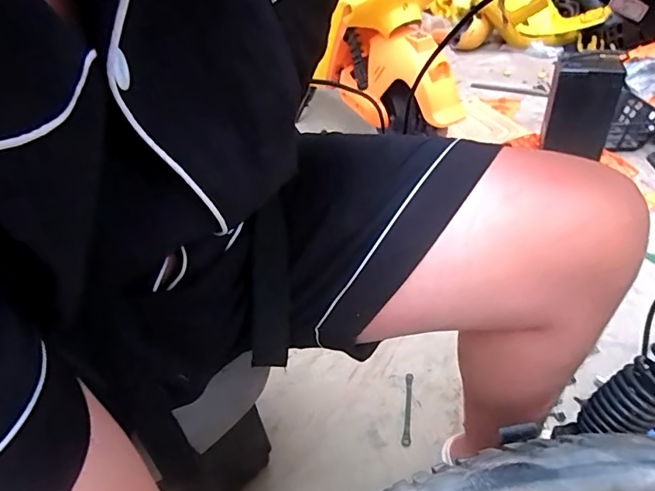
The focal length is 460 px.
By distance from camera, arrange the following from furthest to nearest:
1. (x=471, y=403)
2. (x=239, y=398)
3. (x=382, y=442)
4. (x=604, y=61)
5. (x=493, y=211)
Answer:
(x=604, y=61) → (x=382, y=442) → (x=471, y=403) → (x=239, y=398) → (x=493, y=211)

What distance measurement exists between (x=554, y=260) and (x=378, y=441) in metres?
0.54

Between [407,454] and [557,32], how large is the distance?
7.670 feet

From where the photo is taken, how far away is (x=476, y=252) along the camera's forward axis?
35.2 cm

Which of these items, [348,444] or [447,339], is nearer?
[348,444]

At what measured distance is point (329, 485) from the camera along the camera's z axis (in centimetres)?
71.7

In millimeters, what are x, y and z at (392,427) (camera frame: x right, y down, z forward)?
(110, 311, 780)

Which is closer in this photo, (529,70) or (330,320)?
(330,320)

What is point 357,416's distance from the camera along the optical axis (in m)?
0.80

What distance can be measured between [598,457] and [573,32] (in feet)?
8.07

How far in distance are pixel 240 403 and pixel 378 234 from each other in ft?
0.78

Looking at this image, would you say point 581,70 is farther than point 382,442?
Yes

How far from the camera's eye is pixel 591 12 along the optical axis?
80.95 inches

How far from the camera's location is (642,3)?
29.6 centimetres

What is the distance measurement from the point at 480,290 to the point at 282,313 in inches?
6.47

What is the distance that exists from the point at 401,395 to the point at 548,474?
1.844ft

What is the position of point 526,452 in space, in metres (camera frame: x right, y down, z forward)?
(0.131, 0.136, 0.300)

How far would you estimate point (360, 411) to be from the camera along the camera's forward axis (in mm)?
810

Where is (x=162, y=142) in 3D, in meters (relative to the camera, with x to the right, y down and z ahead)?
(-0.073, -0.046, 0.203)

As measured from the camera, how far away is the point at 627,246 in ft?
1.16

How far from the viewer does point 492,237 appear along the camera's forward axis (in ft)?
1.13

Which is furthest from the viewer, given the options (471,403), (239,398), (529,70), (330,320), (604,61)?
(529,70)

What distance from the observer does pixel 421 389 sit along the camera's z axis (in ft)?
2.72
